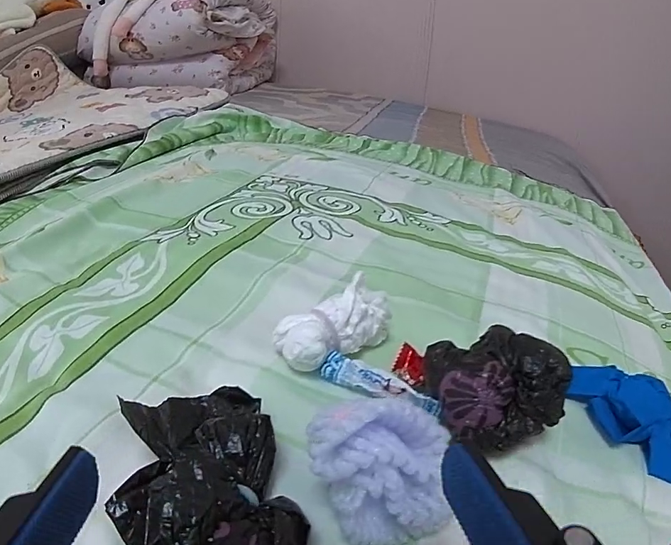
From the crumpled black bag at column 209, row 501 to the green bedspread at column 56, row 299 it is 0.25m.
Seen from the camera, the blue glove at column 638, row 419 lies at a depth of 0.23m.
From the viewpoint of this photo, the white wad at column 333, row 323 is 0.27m away.
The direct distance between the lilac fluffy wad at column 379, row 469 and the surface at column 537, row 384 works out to 0.11m.
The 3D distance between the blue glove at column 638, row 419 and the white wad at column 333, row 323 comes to 0.22m.
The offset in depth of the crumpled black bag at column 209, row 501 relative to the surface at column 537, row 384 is -0.08m.
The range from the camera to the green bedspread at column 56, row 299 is 0.30m.
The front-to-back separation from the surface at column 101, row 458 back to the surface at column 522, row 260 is 0.27m.
